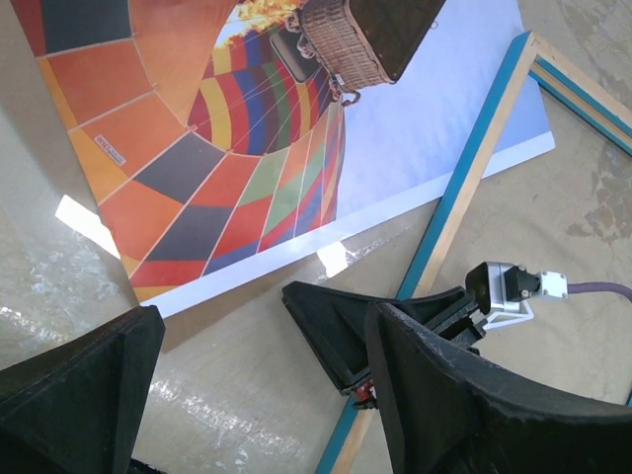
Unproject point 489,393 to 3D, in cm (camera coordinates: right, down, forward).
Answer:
(2.9, 2.7, 7.4)

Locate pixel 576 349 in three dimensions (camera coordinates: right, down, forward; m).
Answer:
(0.266, 0.115, 0.451)

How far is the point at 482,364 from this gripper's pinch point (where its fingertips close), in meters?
0.08

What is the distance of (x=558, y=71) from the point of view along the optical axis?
40.5 centimetres

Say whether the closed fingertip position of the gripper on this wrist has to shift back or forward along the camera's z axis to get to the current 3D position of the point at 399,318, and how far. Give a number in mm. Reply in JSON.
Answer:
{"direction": "back", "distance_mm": 21}

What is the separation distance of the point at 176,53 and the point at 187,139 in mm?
60

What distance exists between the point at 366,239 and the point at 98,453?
28.3 centimetres

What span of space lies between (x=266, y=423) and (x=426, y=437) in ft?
0.88

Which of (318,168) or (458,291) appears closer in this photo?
(458,291)

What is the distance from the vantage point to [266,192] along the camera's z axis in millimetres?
323

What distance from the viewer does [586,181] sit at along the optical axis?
44.5 cm

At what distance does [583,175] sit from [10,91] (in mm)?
500

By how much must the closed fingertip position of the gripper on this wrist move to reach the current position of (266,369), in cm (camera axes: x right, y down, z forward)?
(-2.2, 7.9, 18.7)

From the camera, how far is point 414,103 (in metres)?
0.37

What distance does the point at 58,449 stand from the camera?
78 mm

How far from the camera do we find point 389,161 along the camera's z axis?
361 millimetres

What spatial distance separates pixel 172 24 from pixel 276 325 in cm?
23.4

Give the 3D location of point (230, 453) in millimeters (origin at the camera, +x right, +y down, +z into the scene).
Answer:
(-68, 171, 327)

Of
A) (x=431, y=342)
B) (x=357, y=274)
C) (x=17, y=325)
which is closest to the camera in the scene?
(x=431, y=342)

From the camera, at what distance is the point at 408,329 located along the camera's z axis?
11.6cm

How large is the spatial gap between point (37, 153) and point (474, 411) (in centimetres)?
29.8

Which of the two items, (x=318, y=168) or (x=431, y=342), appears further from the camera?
(x=318, y=168)

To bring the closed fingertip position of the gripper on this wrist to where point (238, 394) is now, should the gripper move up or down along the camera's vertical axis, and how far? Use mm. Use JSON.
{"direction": "down", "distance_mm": 97}

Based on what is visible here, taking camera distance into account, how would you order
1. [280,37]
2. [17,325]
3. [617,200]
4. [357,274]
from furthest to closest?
[617,200], [357,274], [280,37], [17,325]

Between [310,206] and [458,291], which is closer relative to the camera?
[458,291]

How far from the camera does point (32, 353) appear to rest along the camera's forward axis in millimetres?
273

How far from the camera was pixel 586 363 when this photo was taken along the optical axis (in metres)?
0.46
